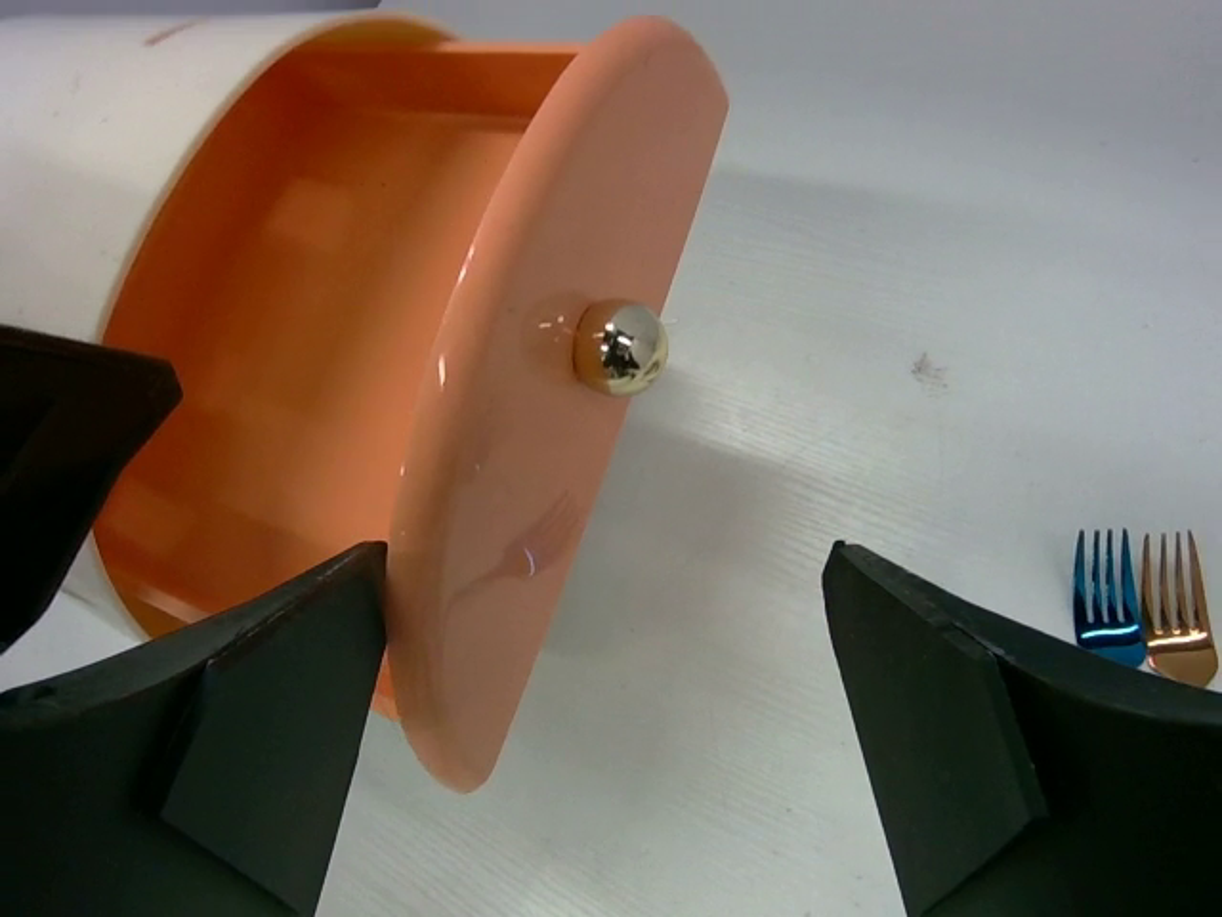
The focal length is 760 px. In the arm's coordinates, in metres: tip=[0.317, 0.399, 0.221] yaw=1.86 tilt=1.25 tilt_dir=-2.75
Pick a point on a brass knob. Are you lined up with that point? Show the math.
Brass knob: pixel (625, 346)
Spot straight below the gripper: (748, 672)
Offset right in the image ≈ 0.007 m, ignoring height (the point only appears left of the landing spot because of the viewpoint)
Offset up in the image ≈ 0.043 m
Image right, in the arm's axes = (cos(yaw), sin(yaw)) = (cos(1.86), sin(1.86)) = (-0.285, 0.958)
Image up, in the arm's axes = (-sin(yaw), cos(yaw)) = (-0.958, -0.285)
Move = offset right × image right + offset up × image up = 0.007 × (-0.285, 0.958) + 0.043 × (-0.958, -0.285) = (-0.043, -0.006) m
Target = tip + move = (0.317, 0.399) + (-0.043, -0.006) = (0.274, 0.393) m
Distance to move = √((-0.043)² + (-0.006)²) = 0.043 m
Lined up (within 0.02 m)? 0.043 ≥ 0.02, so no
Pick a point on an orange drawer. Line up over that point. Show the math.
Orange drawer: pixel (554, 459)
Spot straight below the gripper: (748, 672)
Offset right in the image ≈ -0.013 m
Offset up in the image ≈ 0.025 m
Image right, in the arm's axes = (cos(yaw), sin(yaw)) = (cos(1.86), sin(1.86)) = (-0.285, 0.958)
Image up, in the arm's axes = (-sin(yaw), cos(yaw)) = (-0.958, -0.285)
Move = offset right × image right + offset up × image up = -0.013 × (-0.285, 0.958) + 0.025 × (-0.958, -0.285) = (-0.020, -0.020) m
Target = tip + move = (0.317, 0.399) + (-0.020, -0.020) = (0.297, 0.379) m
Distance to move = √((-0.020)² + (-0.020)²) = 0.028 m
Lined up already (within 0.02 m)? 0.028 ≥ 0.02, so no
